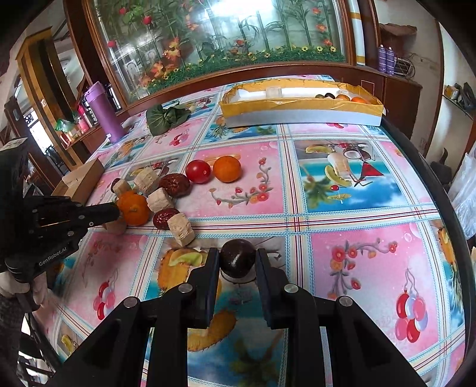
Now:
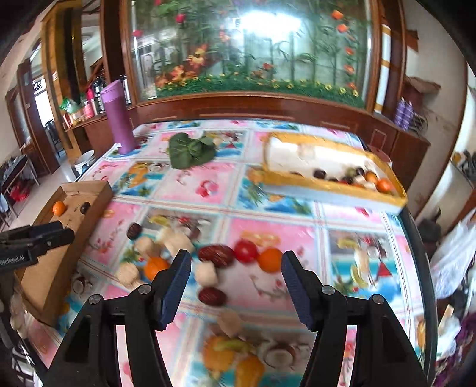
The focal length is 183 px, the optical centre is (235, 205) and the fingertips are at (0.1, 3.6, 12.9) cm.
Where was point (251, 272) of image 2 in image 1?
[210, 187]
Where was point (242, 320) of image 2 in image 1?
[196, 230]
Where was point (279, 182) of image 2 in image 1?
[237, 112]
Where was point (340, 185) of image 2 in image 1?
[300, 100]
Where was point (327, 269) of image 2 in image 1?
[295, 171]
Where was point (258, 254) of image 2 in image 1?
[212, 168]
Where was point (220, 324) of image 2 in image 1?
[175, 237]
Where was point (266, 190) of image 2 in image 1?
[229, 125]
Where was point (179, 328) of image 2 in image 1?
[142, 250]
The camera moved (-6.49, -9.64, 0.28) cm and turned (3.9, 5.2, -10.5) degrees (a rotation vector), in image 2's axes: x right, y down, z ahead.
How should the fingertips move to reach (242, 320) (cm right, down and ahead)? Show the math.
Same point in image 1: (196, 230)
Lens distortion: too large to triangulate
Depth ≈ 17.0 cm
Right of the camera ≈ 0.7 cm
Down from the camera ≈ 12.5 cm
Offset = (right, down, depth) - fingertips = (0.7, 12.5, 17.0) - (0.1, 3.6, 12.9) = (0.6, 8.9, 4.1) cm
Between the fingers? no
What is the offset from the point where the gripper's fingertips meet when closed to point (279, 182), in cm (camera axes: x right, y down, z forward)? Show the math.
Same point in image 1: (237, 112)
Lens distortion: too large to triangulate
Depth ≈ 27.7 cm
Right of the camera ≈ 6.9 cm
Down from the camera ≈ -3.6 cm
Offset = (right, down, depth) - fingertips = (6.9, -3.6, 27.7) - (0.1, 3.6, 12.9) = (6.8, -7.2, 14.8) cm
Between the fingers? no
